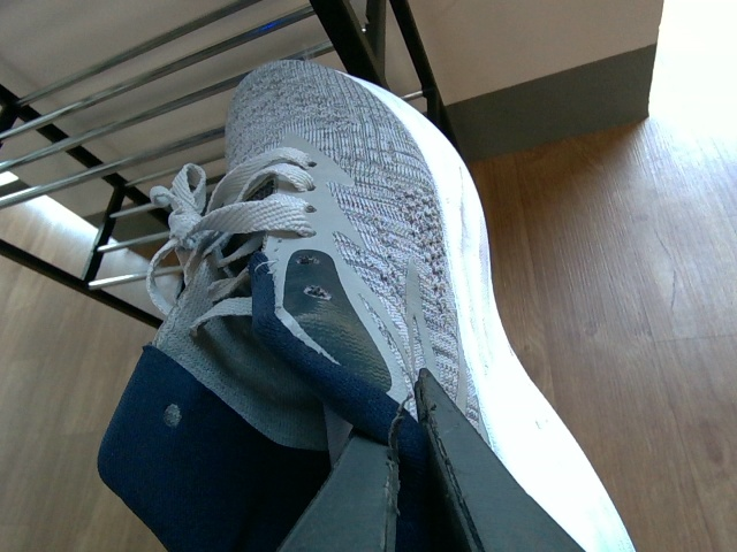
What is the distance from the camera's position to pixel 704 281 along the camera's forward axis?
51.5 centimetres

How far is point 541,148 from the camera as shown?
666 millimetres

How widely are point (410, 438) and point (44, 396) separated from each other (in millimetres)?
1036

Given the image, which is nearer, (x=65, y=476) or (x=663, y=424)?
(x=663, y=424)

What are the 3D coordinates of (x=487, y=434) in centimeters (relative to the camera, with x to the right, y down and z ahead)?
(3.1, 4.0, 11.9)

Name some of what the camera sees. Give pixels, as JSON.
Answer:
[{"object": "rack", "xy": [129, 83]}]

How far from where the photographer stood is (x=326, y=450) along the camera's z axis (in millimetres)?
106

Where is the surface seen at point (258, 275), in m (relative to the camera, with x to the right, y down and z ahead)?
(-0.023, -0.001, 0.097)

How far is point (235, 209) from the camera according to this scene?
0.114 meters

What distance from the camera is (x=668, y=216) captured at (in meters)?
0.557

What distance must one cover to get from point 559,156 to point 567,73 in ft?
0.453

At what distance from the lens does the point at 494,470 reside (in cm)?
6.8

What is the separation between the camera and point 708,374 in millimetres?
479

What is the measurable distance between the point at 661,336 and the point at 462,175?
45.7cm

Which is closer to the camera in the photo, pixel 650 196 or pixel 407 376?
pixel 407 376

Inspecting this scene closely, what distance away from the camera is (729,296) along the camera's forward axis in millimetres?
499

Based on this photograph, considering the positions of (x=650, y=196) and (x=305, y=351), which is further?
(x=650, y=196)

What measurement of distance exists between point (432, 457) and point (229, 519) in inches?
2.33
